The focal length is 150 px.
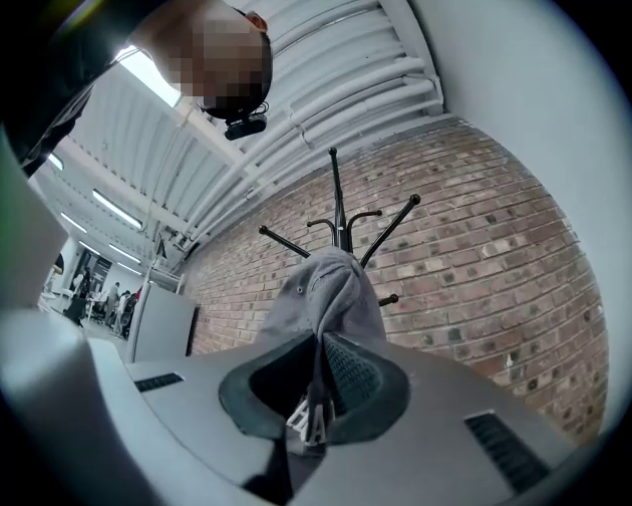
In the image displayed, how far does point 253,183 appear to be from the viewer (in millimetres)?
1301

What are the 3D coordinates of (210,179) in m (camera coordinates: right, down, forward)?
(-1.385, -0.966, 1.626)

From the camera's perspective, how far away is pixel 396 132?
90.7 cm

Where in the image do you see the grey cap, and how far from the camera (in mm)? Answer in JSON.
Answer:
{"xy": [330, 293], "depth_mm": 110}

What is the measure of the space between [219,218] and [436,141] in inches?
88.74

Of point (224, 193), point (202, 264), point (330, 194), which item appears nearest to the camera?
point (330, 194)

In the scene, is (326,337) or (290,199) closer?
(326,337)

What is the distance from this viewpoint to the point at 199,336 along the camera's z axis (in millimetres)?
1076

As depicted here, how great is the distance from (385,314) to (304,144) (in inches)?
47.85

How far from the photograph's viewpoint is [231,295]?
1.043m

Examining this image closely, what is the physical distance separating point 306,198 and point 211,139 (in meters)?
1.214

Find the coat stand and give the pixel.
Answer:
(336, 197)

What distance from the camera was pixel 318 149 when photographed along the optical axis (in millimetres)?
1074

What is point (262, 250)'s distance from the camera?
107.4 centimetres

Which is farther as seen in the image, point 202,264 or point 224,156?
point 202,264

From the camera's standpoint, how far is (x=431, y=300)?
0.402m

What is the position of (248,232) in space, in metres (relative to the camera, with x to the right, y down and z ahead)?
(-0.652, -0.198, 1.375)

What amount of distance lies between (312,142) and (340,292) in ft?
4.119

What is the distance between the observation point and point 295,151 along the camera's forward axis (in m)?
1.059
